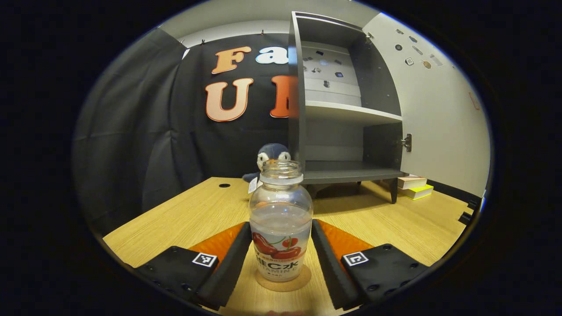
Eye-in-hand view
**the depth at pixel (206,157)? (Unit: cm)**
75.6 centimeters

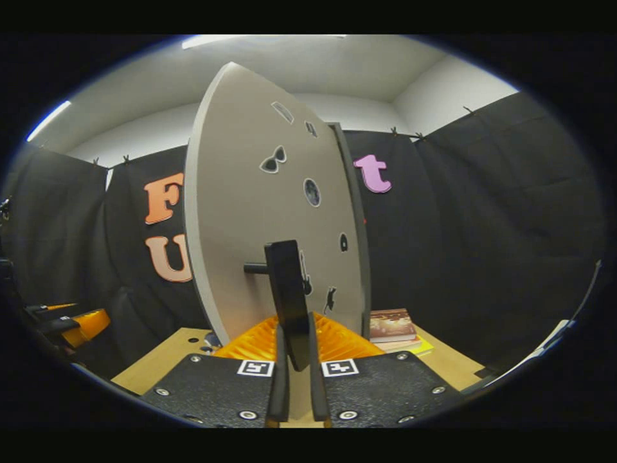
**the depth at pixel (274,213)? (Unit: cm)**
16.1 centimeters

